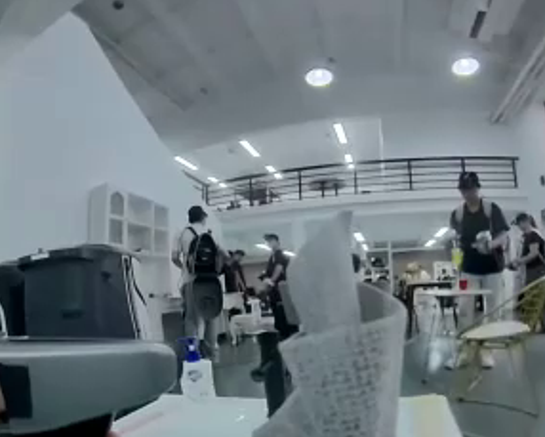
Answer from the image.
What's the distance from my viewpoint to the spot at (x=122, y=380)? 10.9 cm.
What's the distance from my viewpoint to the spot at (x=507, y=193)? 487.0 cm.
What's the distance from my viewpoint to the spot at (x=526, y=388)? 105.4 cm.
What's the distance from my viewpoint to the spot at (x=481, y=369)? 153.7 cm.
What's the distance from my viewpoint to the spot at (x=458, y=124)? 602.3 cm.
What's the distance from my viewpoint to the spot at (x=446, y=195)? 538.1 cm.
